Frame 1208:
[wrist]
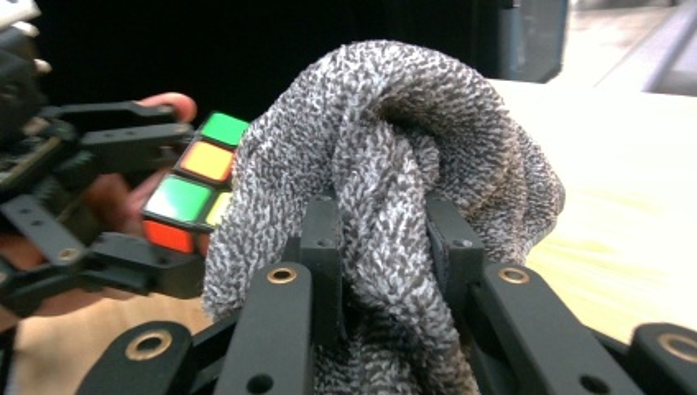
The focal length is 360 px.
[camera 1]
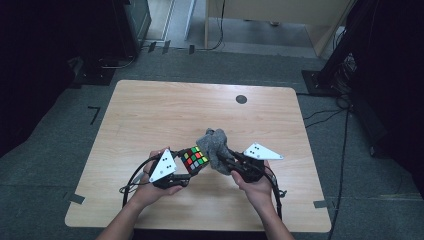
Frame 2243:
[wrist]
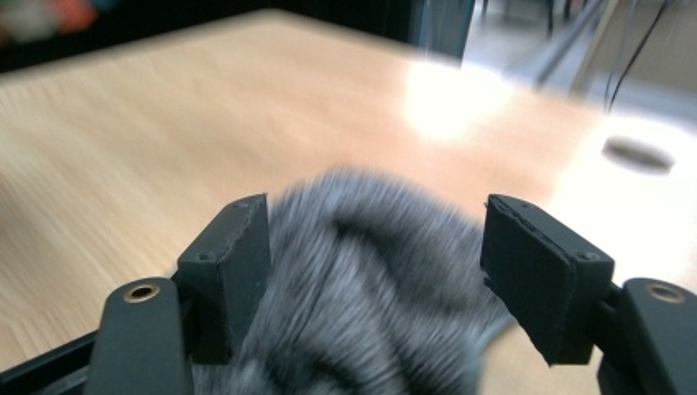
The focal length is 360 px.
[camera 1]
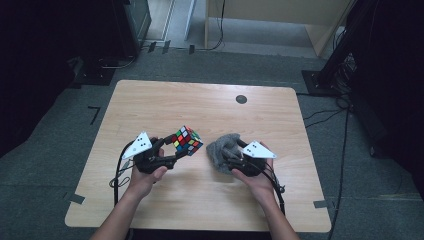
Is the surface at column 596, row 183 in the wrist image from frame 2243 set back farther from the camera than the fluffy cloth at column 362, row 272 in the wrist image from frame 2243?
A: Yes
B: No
A
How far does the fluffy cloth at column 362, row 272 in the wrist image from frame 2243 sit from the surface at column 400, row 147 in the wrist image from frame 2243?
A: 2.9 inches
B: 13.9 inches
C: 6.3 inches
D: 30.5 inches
C
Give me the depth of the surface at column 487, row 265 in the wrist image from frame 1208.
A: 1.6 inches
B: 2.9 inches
B
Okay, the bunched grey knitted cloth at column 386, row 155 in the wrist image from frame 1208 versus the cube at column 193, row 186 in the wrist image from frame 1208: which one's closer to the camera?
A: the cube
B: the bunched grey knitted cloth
B
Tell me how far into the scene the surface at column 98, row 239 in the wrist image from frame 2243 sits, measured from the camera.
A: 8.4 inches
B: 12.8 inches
A
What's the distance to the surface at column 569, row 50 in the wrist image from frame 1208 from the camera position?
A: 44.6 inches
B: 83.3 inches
B
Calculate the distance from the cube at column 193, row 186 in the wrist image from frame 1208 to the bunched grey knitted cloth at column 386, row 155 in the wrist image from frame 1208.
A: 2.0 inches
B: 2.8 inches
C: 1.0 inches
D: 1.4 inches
B
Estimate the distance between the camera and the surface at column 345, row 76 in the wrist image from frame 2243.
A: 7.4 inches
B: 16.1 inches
B
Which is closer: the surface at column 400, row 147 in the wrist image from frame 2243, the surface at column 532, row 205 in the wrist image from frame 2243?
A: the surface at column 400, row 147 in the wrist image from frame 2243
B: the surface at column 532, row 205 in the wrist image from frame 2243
B
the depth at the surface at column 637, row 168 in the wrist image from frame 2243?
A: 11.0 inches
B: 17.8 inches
A
